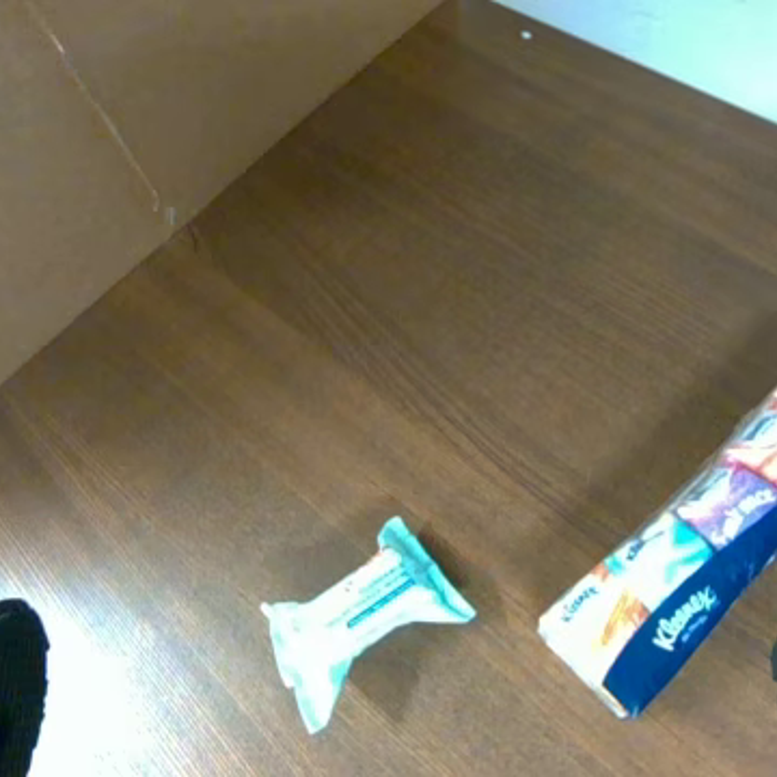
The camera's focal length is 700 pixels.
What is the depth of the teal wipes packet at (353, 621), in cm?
43.0
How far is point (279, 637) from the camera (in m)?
0.43
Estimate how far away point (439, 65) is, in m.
0.72
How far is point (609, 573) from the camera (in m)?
0.42
